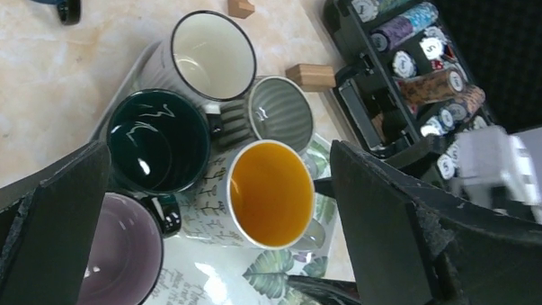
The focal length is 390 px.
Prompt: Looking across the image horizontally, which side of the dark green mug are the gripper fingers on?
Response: Right

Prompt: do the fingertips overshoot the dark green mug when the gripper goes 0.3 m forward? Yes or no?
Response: Yes

